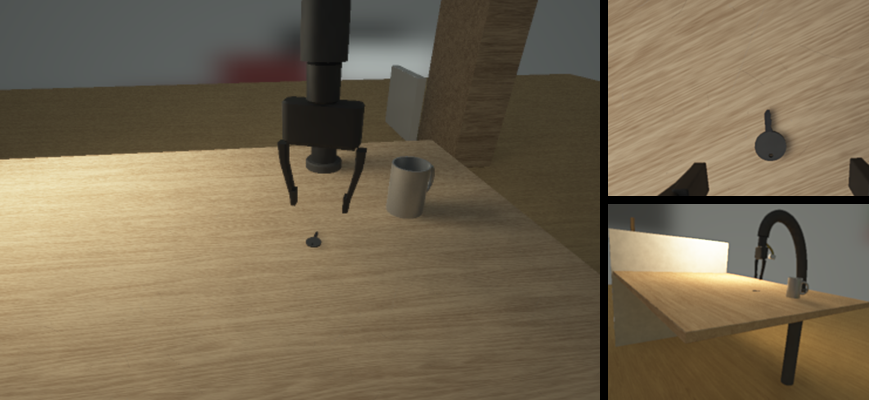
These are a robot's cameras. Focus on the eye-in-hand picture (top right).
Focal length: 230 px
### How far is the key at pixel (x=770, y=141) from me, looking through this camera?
18.5 centimeters

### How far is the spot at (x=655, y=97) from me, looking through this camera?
19.7 centimeters

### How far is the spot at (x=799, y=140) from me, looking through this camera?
18.4 centimeters

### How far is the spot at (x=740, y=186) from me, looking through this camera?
20.1 centimeters

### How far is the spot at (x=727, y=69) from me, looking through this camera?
18.3 centimeters

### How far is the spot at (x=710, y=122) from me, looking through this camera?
19.4 centimeters

